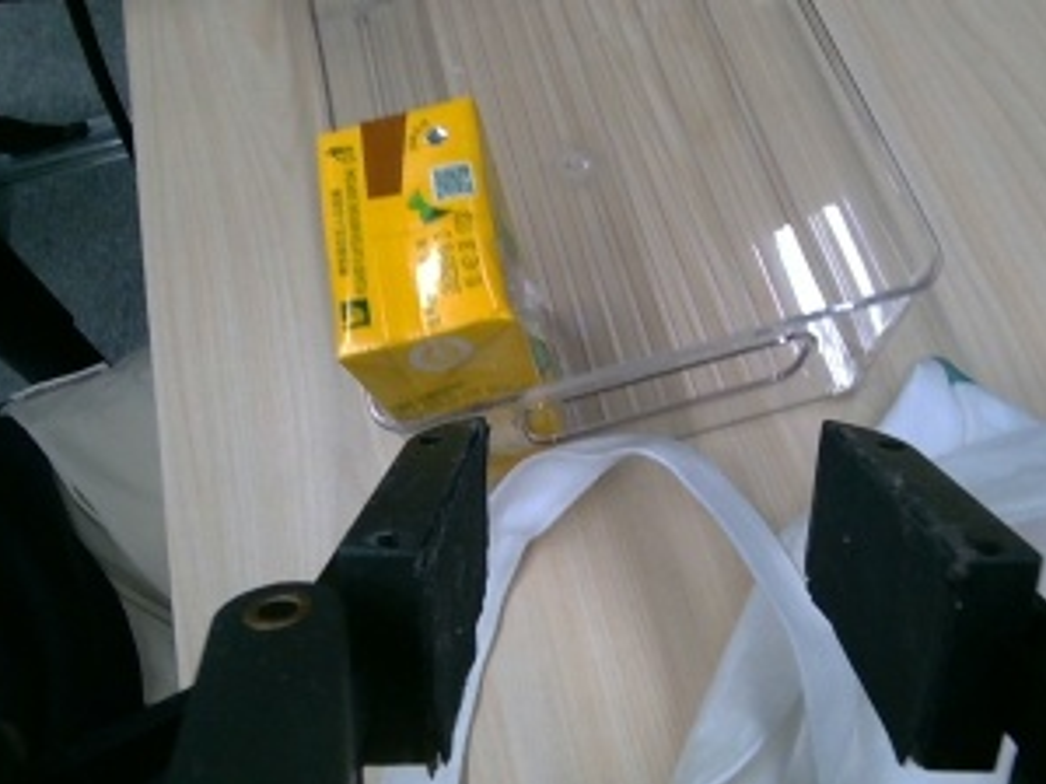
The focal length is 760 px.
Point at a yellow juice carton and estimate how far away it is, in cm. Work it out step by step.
Position in the image: (432, 334)
Opposite edges: (329, 286), (495, 246)
Span in pixels = sqrt((495 - 329)**2 + (286 - 246)**2) = 171 px
True span ~ 3.9 cm
Distance = focal length * true span / span in pixels = 760 * 3.9 / 171 = 17.3 cm
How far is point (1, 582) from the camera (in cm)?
33.9
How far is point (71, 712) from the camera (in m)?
0.33
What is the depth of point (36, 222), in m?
1.17
